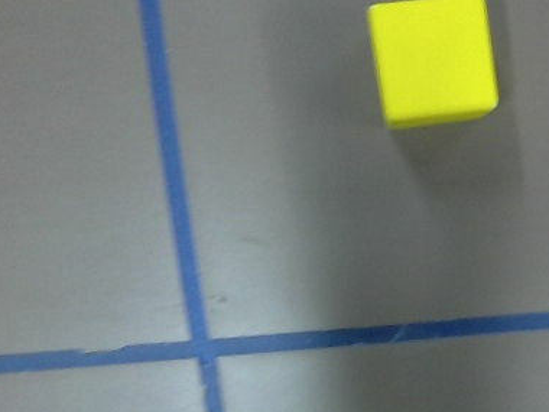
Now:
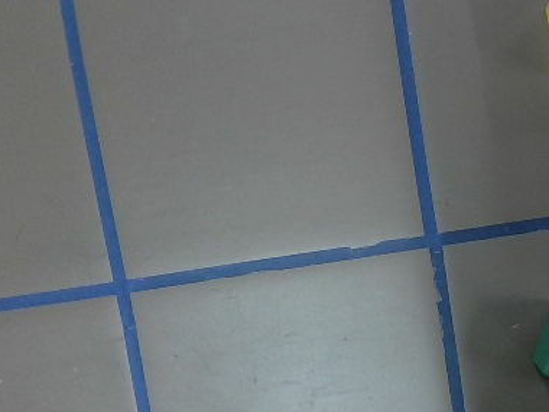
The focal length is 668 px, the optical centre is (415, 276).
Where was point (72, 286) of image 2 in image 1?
out of view
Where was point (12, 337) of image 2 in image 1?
out of view
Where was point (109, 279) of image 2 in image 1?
out of view
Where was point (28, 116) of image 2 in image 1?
out of view
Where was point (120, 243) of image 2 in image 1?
out of view
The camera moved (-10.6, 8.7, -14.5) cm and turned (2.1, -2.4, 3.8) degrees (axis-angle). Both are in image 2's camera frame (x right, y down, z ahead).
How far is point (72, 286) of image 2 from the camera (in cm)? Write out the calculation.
Match in image 1: out of view, so can't triangulate
Estimated depth ≈ 51.1 cm
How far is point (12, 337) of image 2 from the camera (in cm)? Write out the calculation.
Match in image 1: out of view, so can't triangulate
Estimated depth ≈ 51.4 cm
